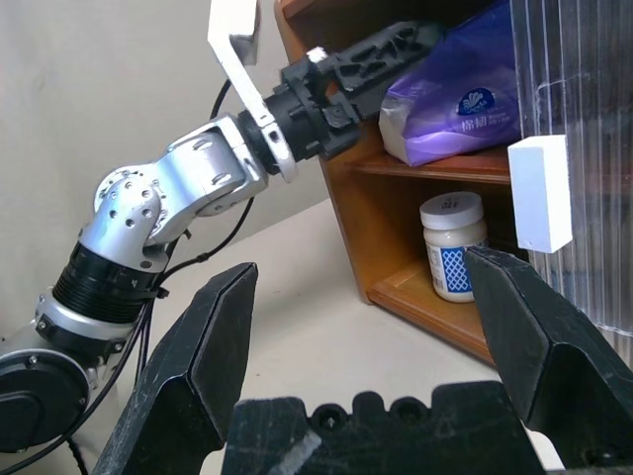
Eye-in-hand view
Seen from the camera, the spot at [341, 189] lies at a depth of sixteen inches.
The camera is separated from the spot at [124, 261] by ten inches.
The segment joining the spot at [124, 261] and the spot at [593, 309] has a length of eleven inches.
Looking through the camera, the spot at [471, 129] is about eleven inches away.
From the lens, the spot at [593, 309] is about nine inches away.
The estimated depth of the spot at [254, 178] from the camera is ten inches.
